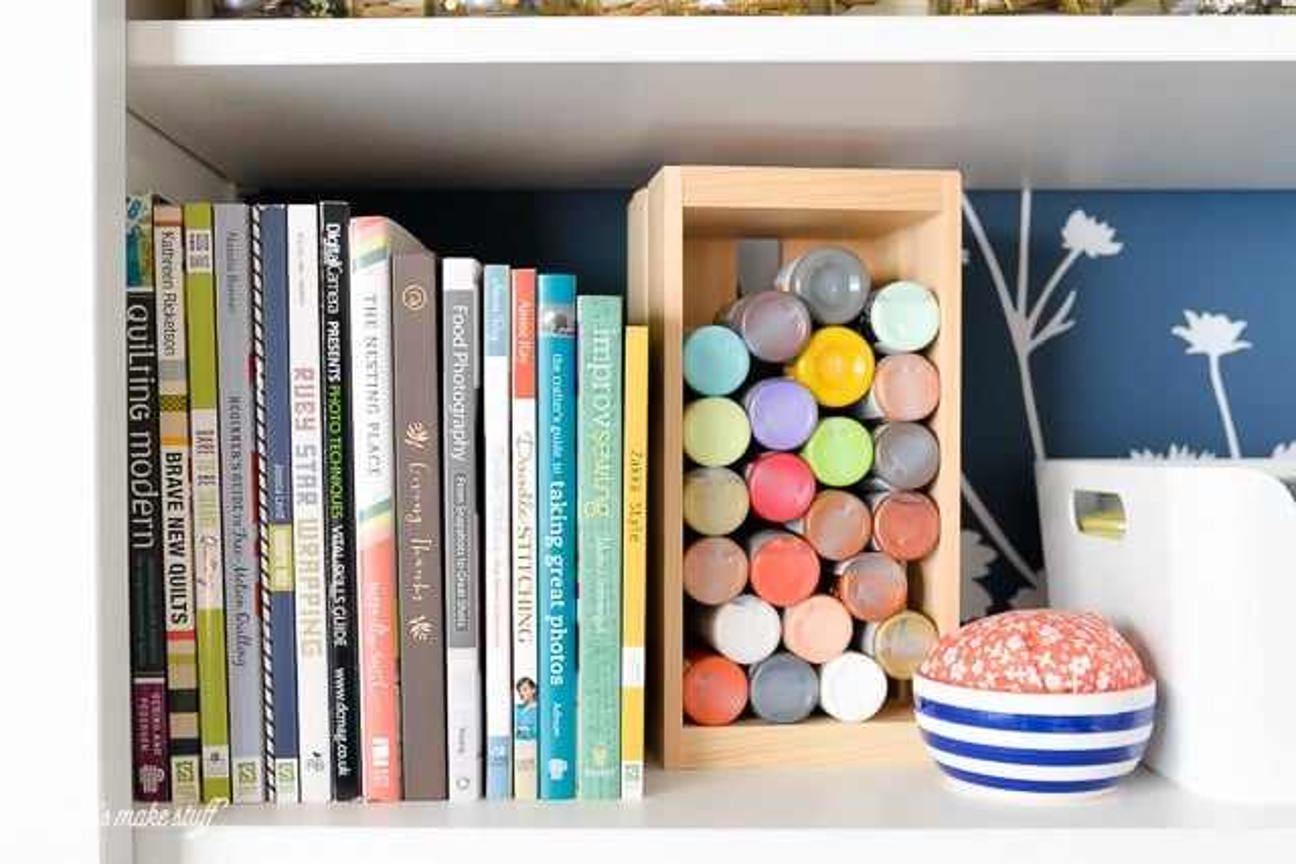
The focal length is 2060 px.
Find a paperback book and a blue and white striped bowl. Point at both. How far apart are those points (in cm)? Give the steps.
Paperback book: pixel (175, 502), depth ≈ 84.5 cm
Blue and white striped bowl: pixel (1035, 737), depth ≈ 83.3 cm
Offset in the image plane ≈ 36.4 cm
Depth offset = 84.5 − 83.3 = 1.2 cm
Distance = √(offset in the image plane² + depth offset²) = √(36.4² + 1.2²) = 36.4 cm
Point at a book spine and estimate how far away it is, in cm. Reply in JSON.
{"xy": [144, 504], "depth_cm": 84.2}
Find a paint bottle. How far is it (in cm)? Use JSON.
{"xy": [827, 284], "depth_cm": 93.7}
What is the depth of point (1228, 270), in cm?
110.3
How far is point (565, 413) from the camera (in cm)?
85.5
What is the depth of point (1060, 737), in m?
0.832
